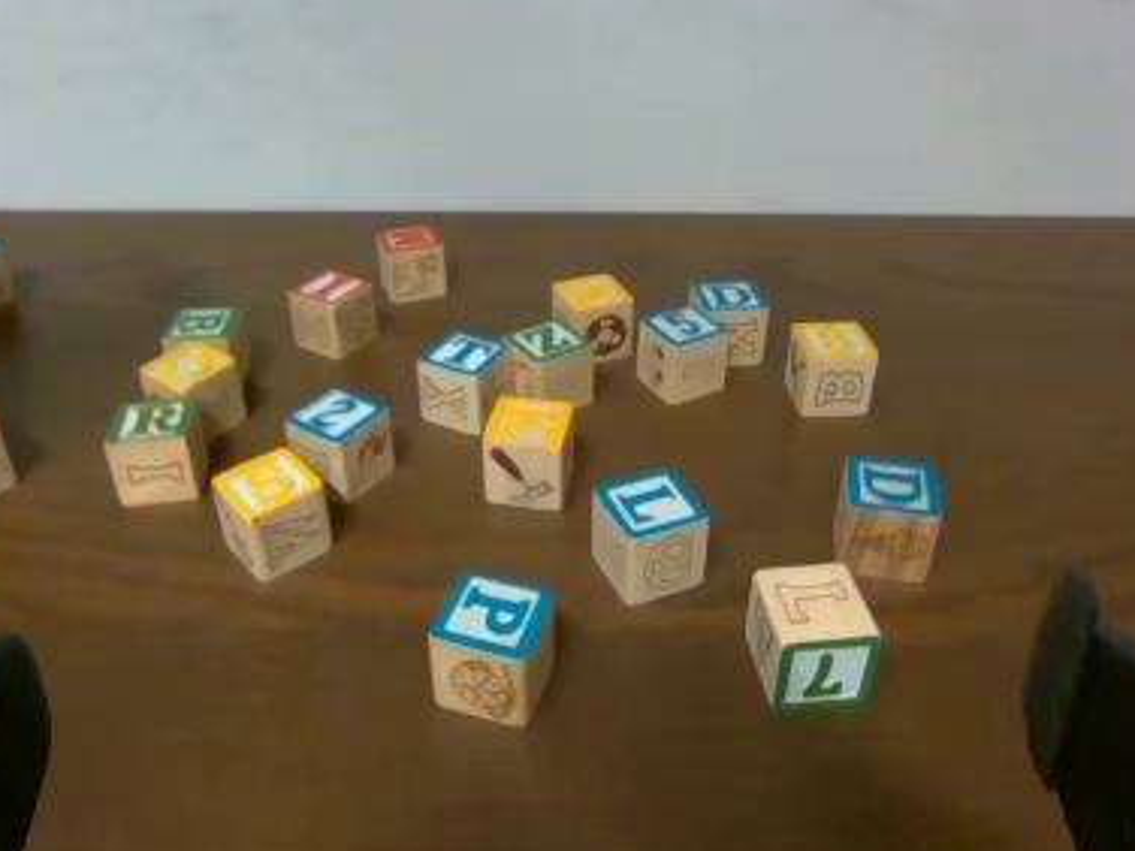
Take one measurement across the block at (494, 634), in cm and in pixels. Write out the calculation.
Physical size ≈ 4.3 cm
Edges: (476, 718), (507, 576)
Size in pixels = √((507 − 476)² + (718 − 576)²) = 145 px
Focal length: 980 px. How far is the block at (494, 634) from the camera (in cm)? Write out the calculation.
Depth = focal length × physical size ÷ size in pixels = 980 × 4.3 ÷ 145 = 29.1 cm
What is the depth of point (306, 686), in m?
0.308
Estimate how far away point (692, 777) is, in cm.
27.8
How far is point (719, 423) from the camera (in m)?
0.426
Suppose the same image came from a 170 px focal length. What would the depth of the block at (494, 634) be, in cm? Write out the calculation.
Depth = focal length × physical size ÷ size in pixels = 170 × 4.3 ÷ 145 = 5.0 cm
